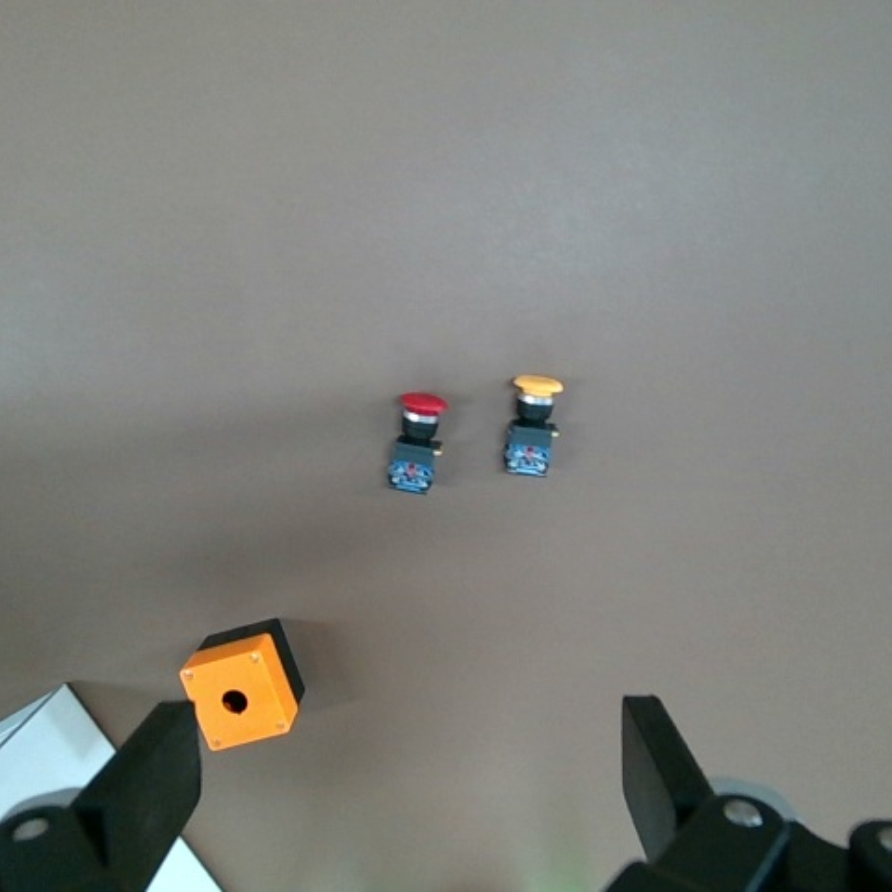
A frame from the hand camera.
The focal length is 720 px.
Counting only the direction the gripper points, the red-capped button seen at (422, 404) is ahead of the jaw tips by 419 millimetres.
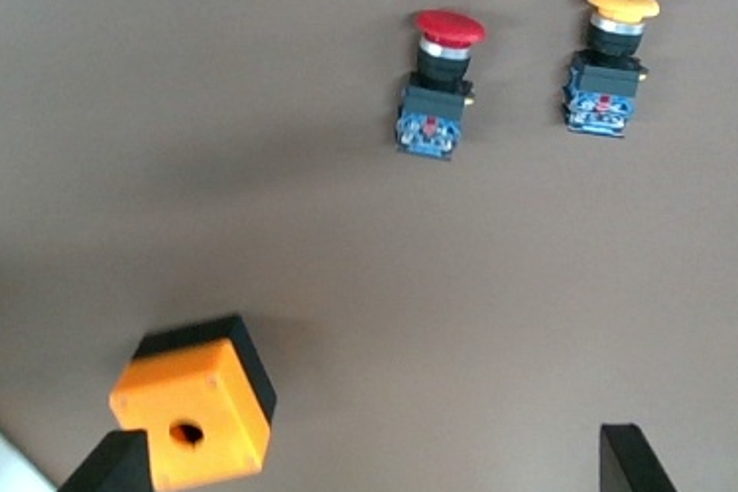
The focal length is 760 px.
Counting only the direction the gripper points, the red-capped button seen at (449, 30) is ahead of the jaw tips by 251 millimetres.
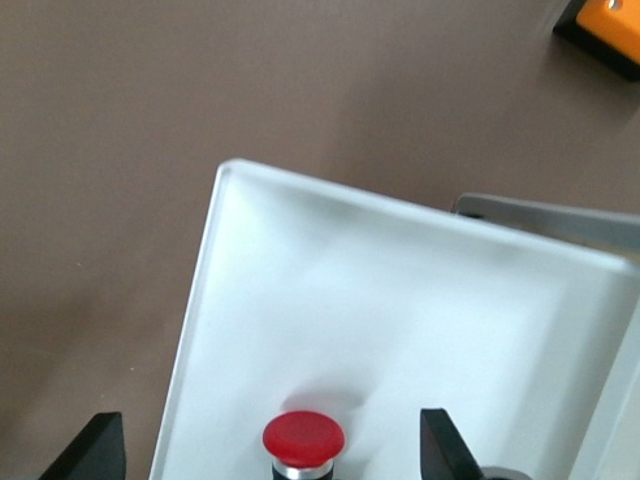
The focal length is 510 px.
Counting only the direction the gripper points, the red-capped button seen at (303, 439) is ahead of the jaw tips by 66 millimetres.
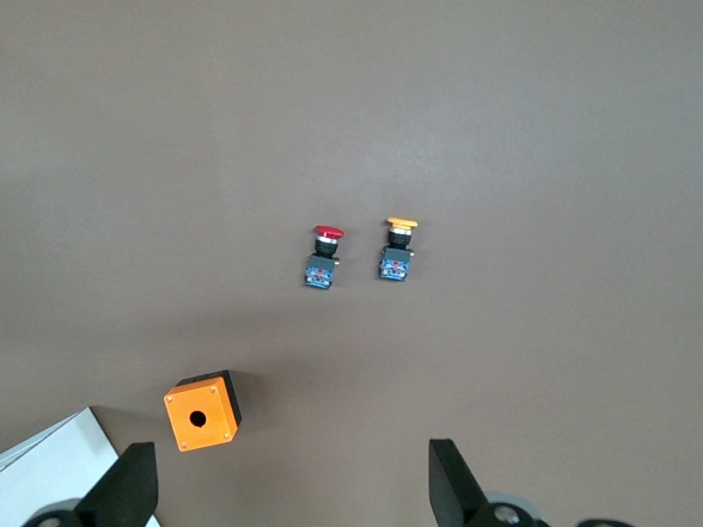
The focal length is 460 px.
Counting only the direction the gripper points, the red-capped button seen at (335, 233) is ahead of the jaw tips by 431 millimetres.
